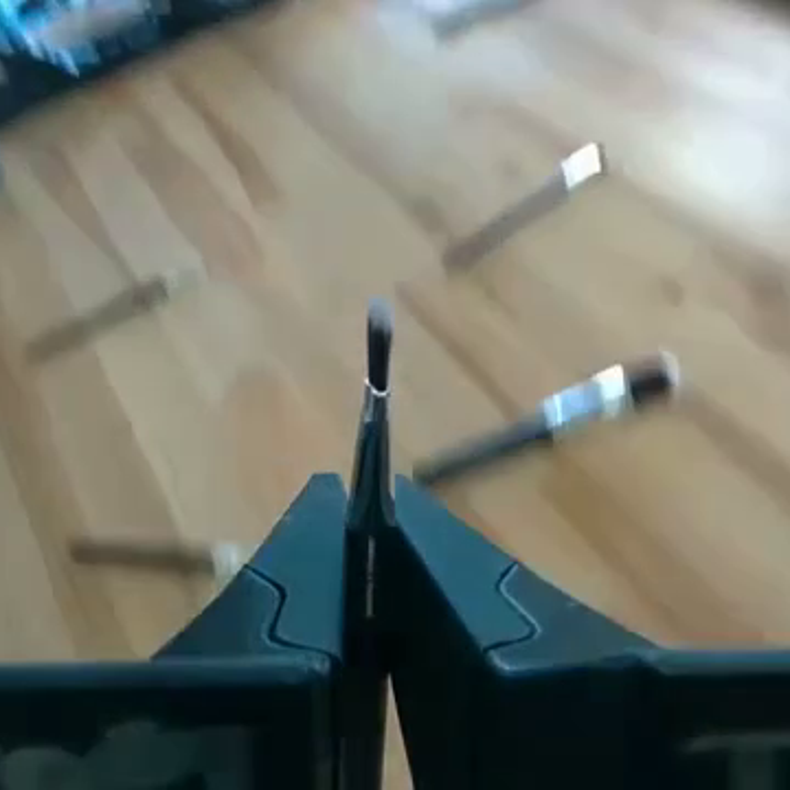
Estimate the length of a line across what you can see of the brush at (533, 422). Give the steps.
Real size ≈ 14.7 cm
Endpoints: (415, 468), (676, 368)
Size in the image = sqrt((676 - 415)^2 + (468 - 368)^2) = 280 px
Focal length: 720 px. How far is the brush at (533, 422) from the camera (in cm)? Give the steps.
Distance = focal length * real size / size in the image = 720 * 14.7 / 280 = 37.8 cm
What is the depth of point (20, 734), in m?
0.034
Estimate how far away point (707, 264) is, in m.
0.410
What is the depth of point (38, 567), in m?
0.386
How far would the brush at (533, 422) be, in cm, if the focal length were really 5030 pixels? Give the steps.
Distance = focal length * real size / size in the image = 5030 * 14.7 / 280 = 264.1 cm
